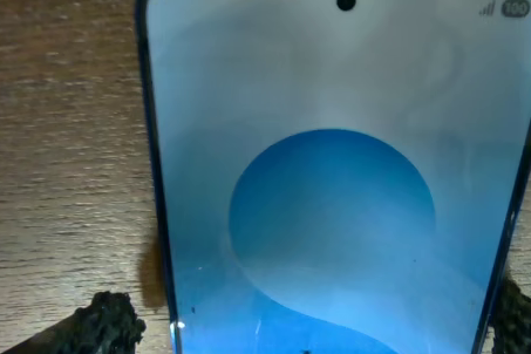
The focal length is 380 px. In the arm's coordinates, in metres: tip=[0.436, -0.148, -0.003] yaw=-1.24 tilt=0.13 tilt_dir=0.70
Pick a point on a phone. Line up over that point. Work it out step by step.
Phone: at (347, 84)
Where the gripper would land: (314, 313)
Gap right in the image ≈ 0.006 m
Gap up in the image ≈ 0.056 m
Image right, in the arm's axes = (cos(yaw), sin(yaw)) = (cos(-1.24), sin(-1.24)) = (0.325, -0.946)
Image up, in the arm's axes = (-sin(yaw), cos(yaw)) = (0.946, 0.325)
Move = gap right * image right + gap up * image up = 0.006 * (0.325, -0.946) + 0.056 * (0.946, 0.325) = (0.055, 0.013) m
Target = tip + move = (0.436, -0.148) + (0.055, 0.013) = (0.491, -0.135) m
Distance to move = sqrt(0.055^2 + 0.013^2) = 0.057 m
Lined up before moving (within 0.02 m)? 0.057 >= 0.02, so no
